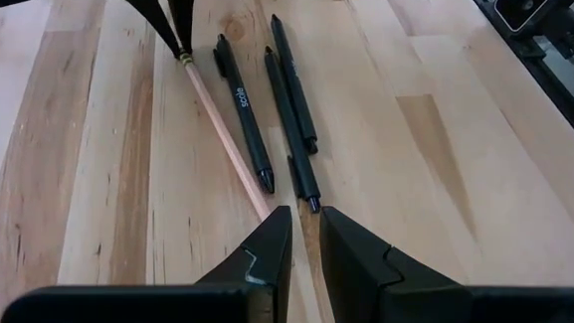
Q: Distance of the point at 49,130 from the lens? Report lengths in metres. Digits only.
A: 0.206
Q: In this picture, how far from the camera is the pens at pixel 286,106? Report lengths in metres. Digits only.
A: 0.227
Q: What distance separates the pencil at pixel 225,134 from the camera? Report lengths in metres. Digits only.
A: 0.214
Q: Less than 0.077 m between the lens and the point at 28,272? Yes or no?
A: no
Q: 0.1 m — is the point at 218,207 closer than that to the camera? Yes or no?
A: no
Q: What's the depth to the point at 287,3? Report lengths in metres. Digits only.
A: 0.302
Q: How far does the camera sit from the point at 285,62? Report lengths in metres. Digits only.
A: 0.250
